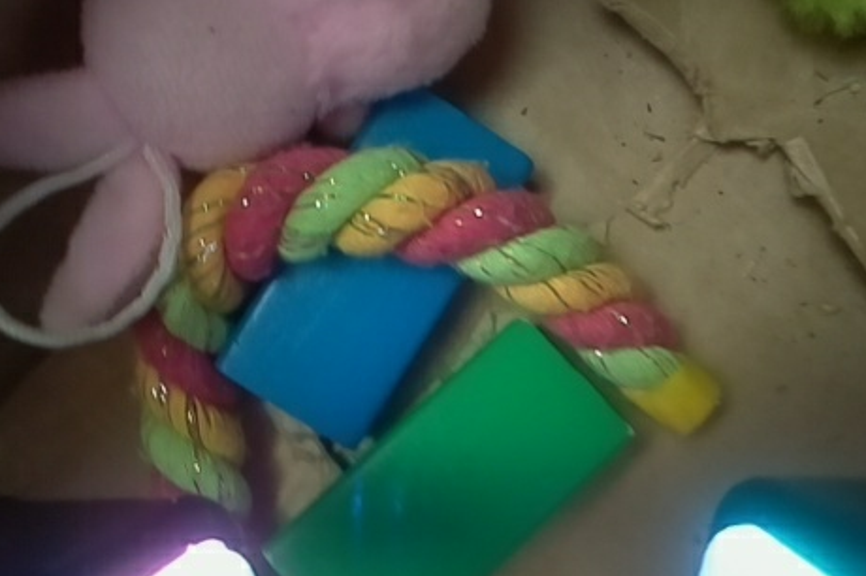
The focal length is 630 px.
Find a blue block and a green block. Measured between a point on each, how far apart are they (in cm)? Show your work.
Blue block: at (341, 341), depth ≈ 11.8 cm
Green block: at (454, 497), depth ≈ 11.4 cm
Offset in the image plane ≈ 3.6 cm
Depth offset = 11.8 - 11.4 = 0.4 cm
Total distance = √(offset in the image plane² + depth offset²) = √(3.6² + 0.4²) = 3.6 cm
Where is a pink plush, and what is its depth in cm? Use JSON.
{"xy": [287, 2], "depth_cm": 9.4}
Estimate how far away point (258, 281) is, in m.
0.116
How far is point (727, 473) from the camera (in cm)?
13.4
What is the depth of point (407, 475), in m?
0.114
